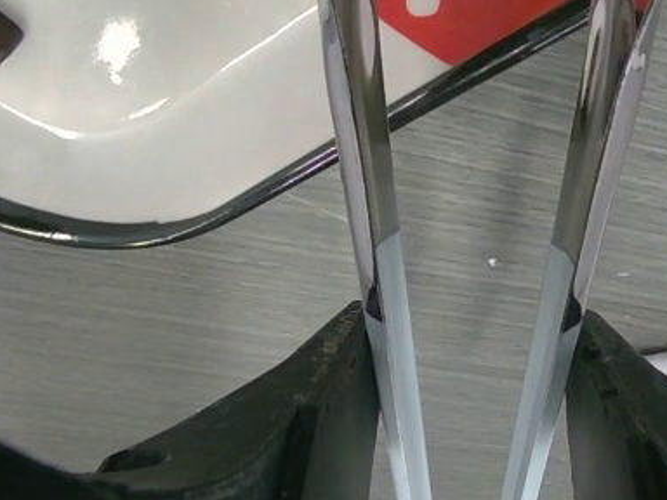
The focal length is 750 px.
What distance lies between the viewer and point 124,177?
17.3 centimetres

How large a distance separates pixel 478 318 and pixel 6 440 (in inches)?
7.97

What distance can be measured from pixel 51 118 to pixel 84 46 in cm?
2.2

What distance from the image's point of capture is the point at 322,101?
0.146 meters

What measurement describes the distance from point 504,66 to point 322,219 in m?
0.078

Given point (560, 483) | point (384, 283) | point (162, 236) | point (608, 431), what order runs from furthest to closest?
1. point (560, 483)
2. point (162, 236)
3. point (384, 283)
4. point (608, 431)

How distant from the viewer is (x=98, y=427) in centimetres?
30.6

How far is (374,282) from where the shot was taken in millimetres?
128

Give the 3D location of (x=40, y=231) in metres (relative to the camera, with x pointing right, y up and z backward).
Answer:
(-0.063, 0.004, -0.180)

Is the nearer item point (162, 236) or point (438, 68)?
point (438, 68)

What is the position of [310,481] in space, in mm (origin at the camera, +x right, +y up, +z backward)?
(-2, -25, -84)

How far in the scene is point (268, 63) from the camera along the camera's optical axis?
150 mm

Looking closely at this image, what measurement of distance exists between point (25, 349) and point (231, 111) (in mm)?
143

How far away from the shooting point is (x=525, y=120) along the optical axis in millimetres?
159

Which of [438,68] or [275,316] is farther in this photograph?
[275,316]

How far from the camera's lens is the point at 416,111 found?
0.454 ft

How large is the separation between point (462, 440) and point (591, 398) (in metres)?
0.207

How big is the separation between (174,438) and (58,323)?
17.3cm

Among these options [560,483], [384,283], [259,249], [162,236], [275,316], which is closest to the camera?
[384,283]

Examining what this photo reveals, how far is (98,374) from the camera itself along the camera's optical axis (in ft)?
0.892

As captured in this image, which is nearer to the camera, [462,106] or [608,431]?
[608,431]

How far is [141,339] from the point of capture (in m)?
0.251

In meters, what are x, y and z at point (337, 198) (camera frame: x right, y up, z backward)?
(0.002, 0.013, -0.187)
